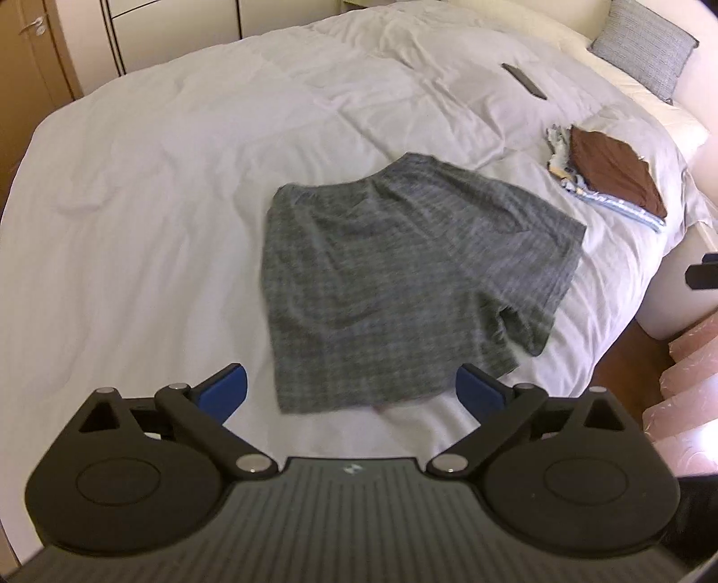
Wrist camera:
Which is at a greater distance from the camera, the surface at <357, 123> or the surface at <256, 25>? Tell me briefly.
The more distant is the surface at <256, 25>.
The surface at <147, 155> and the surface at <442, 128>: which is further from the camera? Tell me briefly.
The farther one is the surface at <442, 128>.
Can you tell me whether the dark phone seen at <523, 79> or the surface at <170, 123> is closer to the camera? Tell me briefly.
The surface at <170, 123>, it seems.
